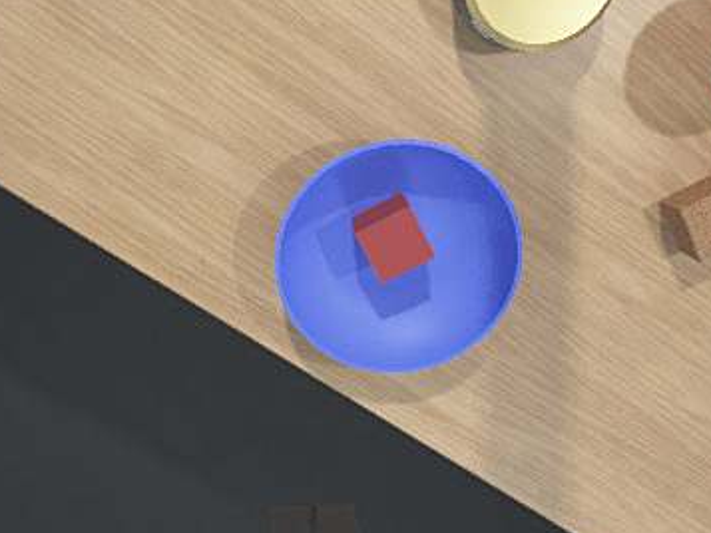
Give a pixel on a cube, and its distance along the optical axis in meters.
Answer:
(391,237), 0.383 meters

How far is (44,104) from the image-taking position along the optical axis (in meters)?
0.380

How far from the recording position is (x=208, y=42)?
0.376 meters

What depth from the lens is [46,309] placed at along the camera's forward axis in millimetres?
1078

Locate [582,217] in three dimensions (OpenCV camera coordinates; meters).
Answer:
(0.146, -0.032, 0.431)

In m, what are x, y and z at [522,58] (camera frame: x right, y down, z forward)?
(0.099, -0.125, 0.395)

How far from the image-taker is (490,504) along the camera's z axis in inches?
50.34

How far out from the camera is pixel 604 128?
41.3cm

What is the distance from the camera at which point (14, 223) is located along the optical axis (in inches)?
40.29

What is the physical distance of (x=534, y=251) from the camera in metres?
0.436

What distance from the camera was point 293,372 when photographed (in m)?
1.153

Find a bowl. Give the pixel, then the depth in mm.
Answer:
(419, 299), 437 mm
